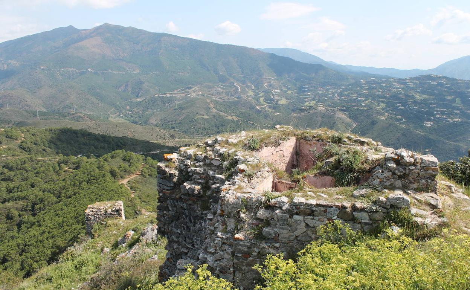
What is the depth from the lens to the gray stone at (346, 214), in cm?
517.6
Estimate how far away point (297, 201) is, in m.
5.37
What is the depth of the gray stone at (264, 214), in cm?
557.0
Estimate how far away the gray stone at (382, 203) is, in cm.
517.2
